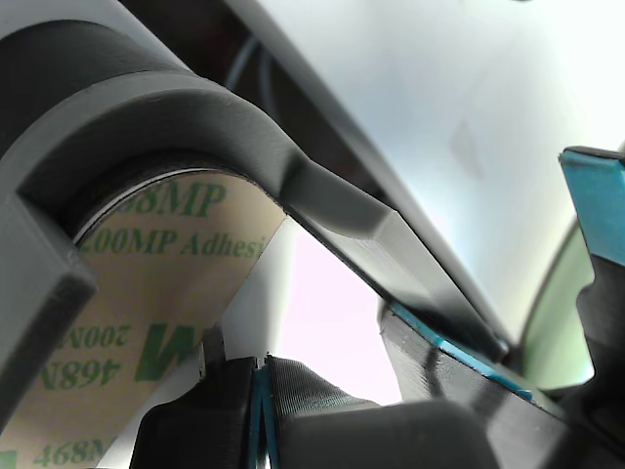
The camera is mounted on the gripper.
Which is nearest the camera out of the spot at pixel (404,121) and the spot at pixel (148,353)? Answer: spot at pixel (148,353)
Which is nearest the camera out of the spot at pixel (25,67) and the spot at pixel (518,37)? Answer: spot at pixel (25,67)
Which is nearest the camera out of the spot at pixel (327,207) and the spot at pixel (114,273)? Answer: spot at pixel (114,273)
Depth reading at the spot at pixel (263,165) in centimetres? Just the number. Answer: 11.3
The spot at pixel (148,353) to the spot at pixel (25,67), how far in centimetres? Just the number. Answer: 5.6
